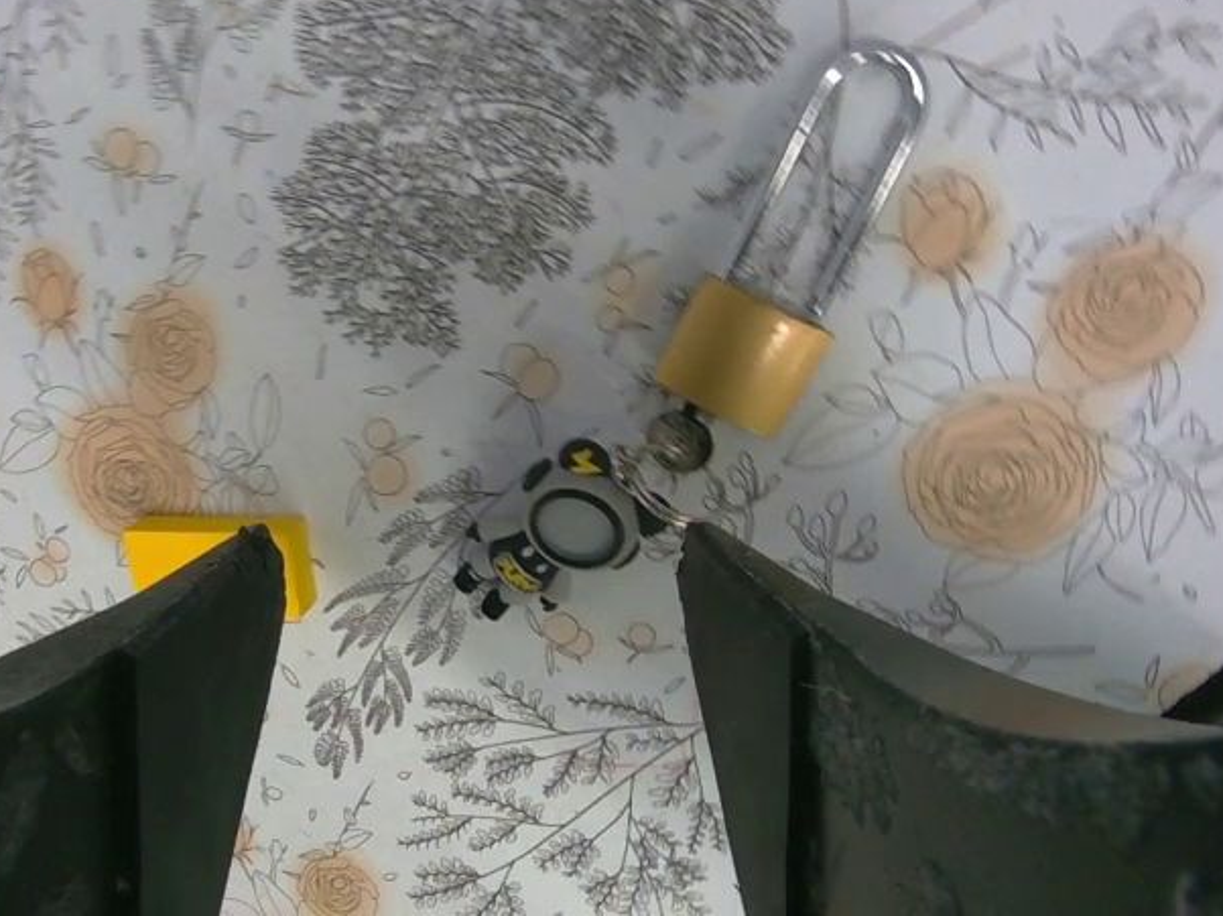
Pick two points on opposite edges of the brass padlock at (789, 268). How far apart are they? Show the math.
Actual span ≈ 8.1 cm
Endpoints: (710, 413), (908, 53)
Apparent span = √((908 − 710)² + (413 − 53)²) = 411 px
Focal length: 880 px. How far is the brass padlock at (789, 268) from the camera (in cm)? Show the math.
Depth = focal length × actual span ÷ apparent span = 880 × 8.1 ÷ 411 = 17.3 cm
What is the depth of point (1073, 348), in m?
0.180
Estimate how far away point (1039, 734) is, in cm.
6.0
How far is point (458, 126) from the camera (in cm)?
19.9
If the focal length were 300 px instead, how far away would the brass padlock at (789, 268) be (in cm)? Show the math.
Depth = focal length × actual span ÷ apparent span = 300 × 8.1 ÷ 411 = 5.9 cm
